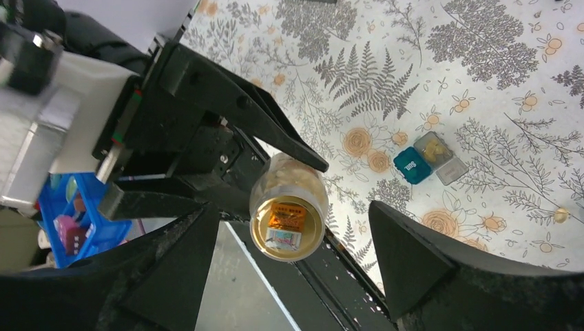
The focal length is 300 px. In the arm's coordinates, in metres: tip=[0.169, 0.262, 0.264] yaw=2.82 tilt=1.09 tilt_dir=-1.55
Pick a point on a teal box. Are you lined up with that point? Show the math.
Teal box: pixel (410, 163)
Spot straight below the gripper: (298, 205)
Gap right in the picture ≈ 0.007 m
Gap up in the picture ≈ 0.045 m
Picture right, in the arm's axes = (cos(yaw), sin(yaw)) = (cos(2.82), sin(2.82)) = (-0.949, 0.316)
Picture up, in the arm's axes = (-sin(yaw), cos(yaw)) = (-0.316, -0.949)
Move = gap right × picture right + gap up × picture up = 0.007 × (-0.949, 0.316) + 0.045 × (-0.316, -0.949) = (-0.021, -0.040) m
Goal = tip + move = (0.169, 0.262) + (-0.021, -0.040) = (0.148, 0.222) m
Distance to move = √((-0.021)² + (-0.040)²) = 0.045 m
Lined up (within 0.02 m)? 0.045 ≥ 0.02, so no
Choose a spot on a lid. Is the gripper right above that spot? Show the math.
Lid: pixel (286, 224)
Spot straight below the gripper: (298, 205)
Gap right in the picture ≈ -0.007 m
Gap up in the picture ≈ -0.010 m
Picture right, in the arm's axes = (cos(yaw), sin(yaw)) = (cos(2.82), sin(2.82)) = (-0.949, 0.316)
Picture up, in the arm's axes = (-sin(yaw), cos(yaw)) = (-0.316, -0.949)
Move = gap right × picture right + gap up × picture up = -0.007 × (-0.949, 0.316) + (-0.010) × (-0.316, -0.949) = (0.010, 0.007) m
Goal = tip + move = (0.169, 0.262) + (0.010, 0.007) = (0.179, 0.269) m
Distance to move = √(0.010² + 0.007²) = 0.012 m
Lined up (within 0.02 m)? 0.012 < 0.02, so yes
